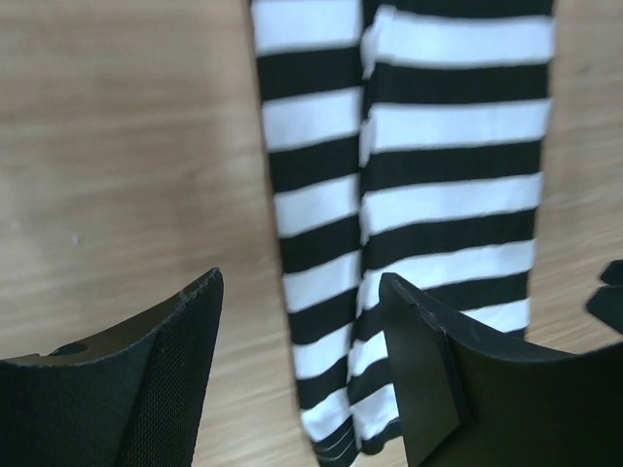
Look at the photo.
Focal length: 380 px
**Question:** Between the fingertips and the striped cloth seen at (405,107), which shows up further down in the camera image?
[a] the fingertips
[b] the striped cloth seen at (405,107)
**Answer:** a

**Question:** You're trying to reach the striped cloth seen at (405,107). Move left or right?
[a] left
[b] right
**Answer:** b

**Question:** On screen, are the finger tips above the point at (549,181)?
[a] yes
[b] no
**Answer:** b

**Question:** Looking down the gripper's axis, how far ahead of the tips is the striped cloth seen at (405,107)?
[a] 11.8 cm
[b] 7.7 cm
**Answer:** b

